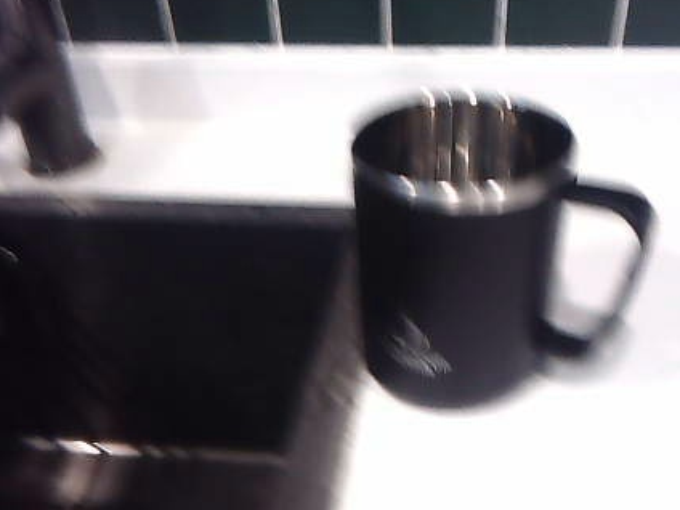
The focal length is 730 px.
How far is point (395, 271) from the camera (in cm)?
26.7
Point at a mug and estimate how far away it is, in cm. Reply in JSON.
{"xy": [459, 250], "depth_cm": 25.3}
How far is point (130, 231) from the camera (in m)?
0.434
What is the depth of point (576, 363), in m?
0.327
